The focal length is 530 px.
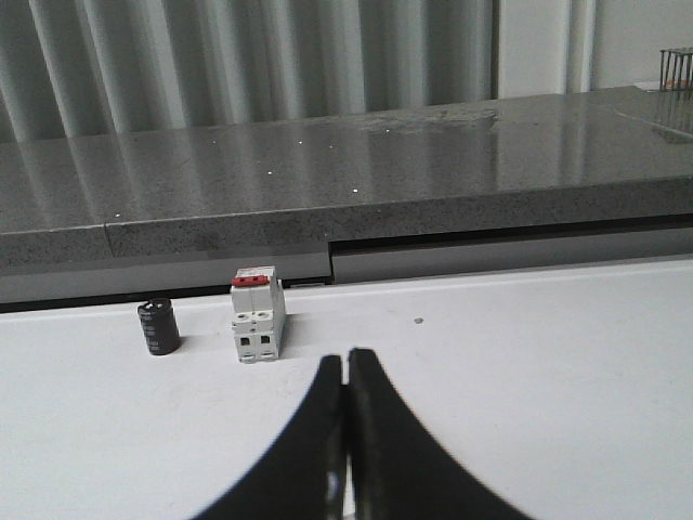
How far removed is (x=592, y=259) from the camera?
0.59 metres

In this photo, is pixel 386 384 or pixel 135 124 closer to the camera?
pixel 386 384

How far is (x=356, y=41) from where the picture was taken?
100.6cm

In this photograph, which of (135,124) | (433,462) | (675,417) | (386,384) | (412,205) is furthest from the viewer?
(135,124)

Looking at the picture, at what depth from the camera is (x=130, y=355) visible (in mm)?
502

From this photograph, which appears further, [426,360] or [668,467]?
[426,360]

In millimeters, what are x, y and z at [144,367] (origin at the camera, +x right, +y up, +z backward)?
(-179, -108, -483)

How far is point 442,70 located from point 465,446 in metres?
0.87

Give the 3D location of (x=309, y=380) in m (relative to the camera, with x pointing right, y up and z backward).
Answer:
(-0.028, -0.111, -0.445)

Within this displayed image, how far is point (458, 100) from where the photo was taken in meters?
1.10

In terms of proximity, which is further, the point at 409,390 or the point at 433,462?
the point at 409,390

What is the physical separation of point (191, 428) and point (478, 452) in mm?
209

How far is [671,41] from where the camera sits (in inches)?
41.60

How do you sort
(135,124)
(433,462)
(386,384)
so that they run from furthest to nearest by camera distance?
(135,124)
(386,384)
(433,462)

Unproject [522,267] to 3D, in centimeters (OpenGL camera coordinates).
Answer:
(20.0, -2.2, -59.6)

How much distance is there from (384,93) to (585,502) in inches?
35.11

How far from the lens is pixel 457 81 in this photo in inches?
42.62

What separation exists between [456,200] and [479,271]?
96 mm

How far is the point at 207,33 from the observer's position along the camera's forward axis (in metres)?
1.03

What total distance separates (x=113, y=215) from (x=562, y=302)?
1.570ft

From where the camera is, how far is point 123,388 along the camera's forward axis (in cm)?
45.6

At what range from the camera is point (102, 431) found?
409 millimetres

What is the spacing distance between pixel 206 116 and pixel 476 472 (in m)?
0.93
